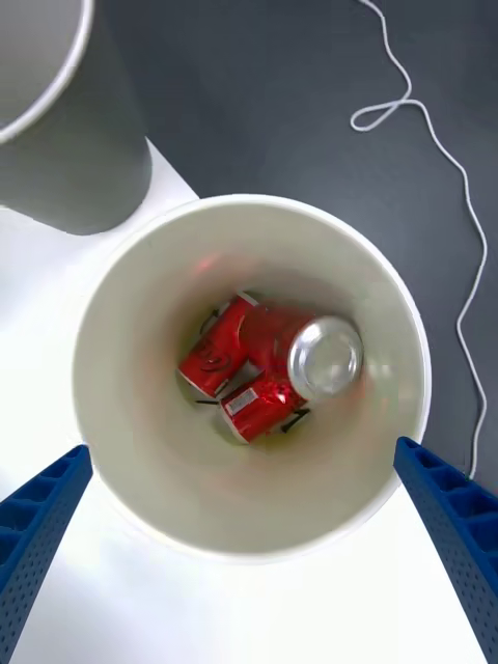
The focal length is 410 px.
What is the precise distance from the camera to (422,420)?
216 millimetres

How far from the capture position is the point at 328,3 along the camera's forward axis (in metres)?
1.210

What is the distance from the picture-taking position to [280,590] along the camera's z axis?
1.468ft

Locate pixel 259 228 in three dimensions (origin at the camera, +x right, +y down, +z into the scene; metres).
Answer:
(0.010, -0.067, 0.259)

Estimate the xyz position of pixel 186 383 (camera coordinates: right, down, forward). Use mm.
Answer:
(-62, 51, 435)

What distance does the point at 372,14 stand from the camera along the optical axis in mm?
1213

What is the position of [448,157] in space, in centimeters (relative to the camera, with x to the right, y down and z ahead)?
(58.1, -50.8, 115.0)

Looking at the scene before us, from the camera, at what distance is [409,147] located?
1.164 m

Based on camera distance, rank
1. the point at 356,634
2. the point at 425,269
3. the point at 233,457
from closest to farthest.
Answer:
the point at 233,457 < the point at 356,634 < the point at 425,269

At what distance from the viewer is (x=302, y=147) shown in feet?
3.788

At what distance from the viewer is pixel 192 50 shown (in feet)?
3.864

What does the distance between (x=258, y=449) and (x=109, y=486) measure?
0.175 metres

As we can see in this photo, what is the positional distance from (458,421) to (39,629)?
3.372 ft

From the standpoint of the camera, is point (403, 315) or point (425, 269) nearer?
point (403, 315)

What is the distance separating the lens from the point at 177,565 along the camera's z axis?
453 millimetres

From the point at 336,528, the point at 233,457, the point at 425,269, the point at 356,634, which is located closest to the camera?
the point at 336,528

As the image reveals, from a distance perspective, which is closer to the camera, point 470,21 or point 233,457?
point 233,457

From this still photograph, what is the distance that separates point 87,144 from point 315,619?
1.706 ft

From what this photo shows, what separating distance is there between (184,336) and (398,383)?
23.8cm

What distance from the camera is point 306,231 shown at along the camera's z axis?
24.4cm

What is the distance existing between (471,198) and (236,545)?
122.3 centimetres

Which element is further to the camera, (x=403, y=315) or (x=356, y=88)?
(x=356, y=88)

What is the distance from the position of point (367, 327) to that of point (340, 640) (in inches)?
15.03
